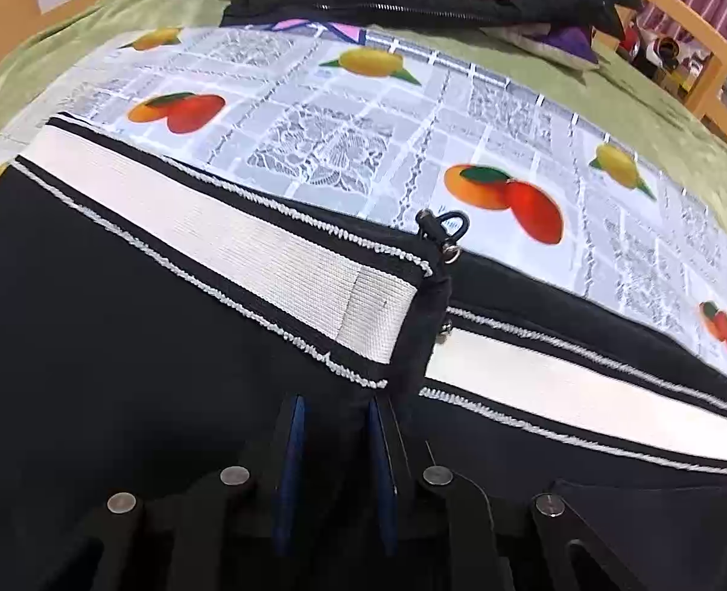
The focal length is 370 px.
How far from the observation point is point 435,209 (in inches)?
7.93

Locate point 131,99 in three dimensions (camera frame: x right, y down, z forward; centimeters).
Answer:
(-18.8, -16.7, 23.4)

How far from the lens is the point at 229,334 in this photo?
12.8 centimetres

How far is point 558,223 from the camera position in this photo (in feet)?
0.706

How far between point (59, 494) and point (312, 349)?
11.5 cm

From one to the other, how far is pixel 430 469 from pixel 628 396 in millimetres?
143

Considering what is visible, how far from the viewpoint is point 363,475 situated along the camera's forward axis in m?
0.111

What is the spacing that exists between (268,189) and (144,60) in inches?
9.82

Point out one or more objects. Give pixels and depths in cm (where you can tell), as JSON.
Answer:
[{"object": "small metal clasp", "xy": [444, 229]}, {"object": "white-and-black waistband", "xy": [233, 244], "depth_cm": 13.5}, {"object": "black pants", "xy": [100, 359], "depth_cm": 11.9}]

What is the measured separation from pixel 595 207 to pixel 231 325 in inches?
10.18

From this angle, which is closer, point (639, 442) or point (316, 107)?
point (639, 442)

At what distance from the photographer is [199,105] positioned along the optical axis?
0.763 ft

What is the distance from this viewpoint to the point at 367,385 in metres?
0.118

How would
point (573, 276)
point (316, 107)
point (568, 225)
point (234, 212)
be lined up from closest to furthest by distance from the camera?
1. point (234, 212)
2. point (573, 276)
3. point (568, 225)
4. point (316, 107)

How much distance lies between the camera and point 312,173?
205mm

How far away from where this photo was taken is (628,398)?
0.150m

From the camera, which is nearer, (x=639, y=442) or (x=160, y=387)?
(x=160, y=387)

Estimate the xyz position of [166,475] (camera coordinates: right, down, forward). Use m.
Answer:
(-0.067, 0.062, 0.104)
